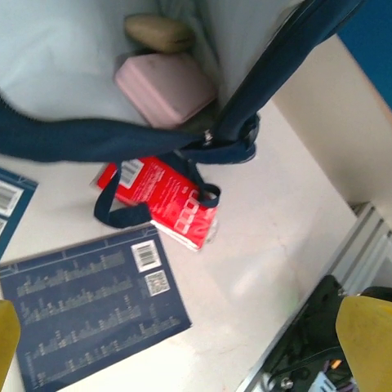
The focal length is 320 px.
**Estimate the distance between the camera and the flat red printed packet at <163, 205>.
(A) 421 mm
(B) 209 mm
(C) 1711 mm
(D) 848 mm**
A

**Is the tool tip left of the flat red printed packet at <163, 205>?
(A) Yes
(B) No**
B

